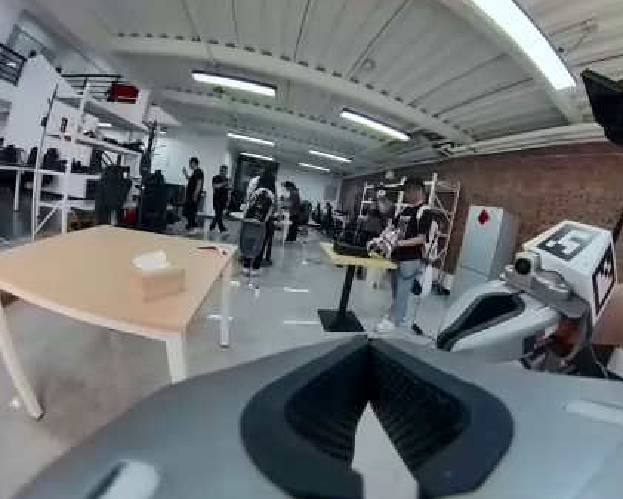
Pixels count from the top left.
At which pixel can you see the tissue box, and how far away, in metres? (160, 276), 0.68 metres
